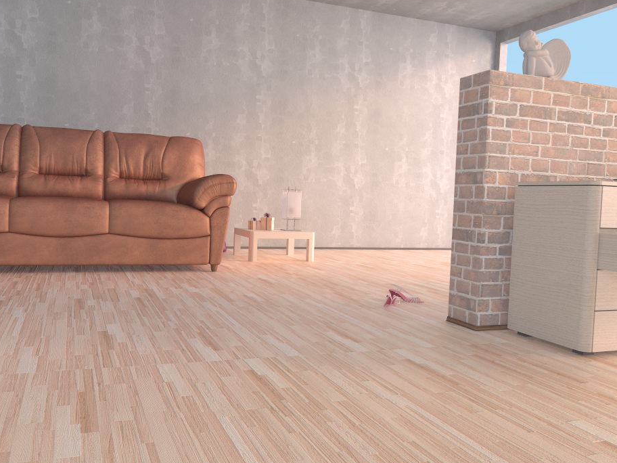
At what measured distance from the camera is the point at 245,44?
574cm

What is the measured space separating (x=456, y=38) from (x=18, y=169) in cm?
469

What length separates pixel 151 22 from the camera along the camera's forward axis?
540 cm

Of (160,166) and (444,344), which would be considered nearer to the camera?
(444,344)

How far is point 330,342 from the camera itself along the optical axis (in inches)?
85.2

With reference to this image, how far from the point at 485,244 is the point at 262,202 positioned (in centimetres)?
366

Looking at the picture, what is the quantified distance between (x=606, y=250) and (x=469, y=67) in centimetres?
507

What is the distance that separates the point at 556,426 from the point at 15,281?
285 centimetres

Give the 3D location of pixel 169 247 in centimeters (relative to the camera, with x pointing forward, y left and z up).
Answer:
(387, 90, -10)

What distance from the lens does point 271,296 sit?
312cm

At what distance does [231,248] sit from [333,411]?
14.5 ft

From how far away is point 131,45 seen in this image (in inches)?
211

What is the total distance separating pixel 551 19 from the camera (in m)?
6.00

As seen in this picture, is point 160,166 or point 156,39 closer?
point 160,166

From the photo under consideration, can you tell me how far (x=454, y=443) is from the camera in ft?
4.24

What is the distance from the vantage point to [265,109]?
585cm

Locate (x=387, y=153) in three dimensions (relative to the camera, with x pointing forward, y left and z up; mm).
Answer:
(6372, -837, 830)

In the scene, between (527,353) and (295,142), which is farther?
(295,142)

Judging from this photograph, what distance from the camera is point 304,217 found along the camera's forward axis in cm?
607

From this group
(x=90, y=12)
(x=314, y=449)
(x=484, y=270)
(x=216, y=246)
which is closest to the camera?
(x=314, y=449)

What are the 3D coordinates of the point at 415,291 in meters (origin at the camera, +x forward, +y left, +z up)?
(3.48, -0.62, -0.35)

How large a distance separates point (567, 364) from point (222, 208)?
8.30 ft

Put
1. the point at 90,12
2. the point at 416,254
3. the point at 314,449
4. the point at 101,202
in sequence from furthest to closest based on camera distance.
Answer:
the point at 416,254 → the point at 90,12 → the point at 101,202 → the point at 314,449
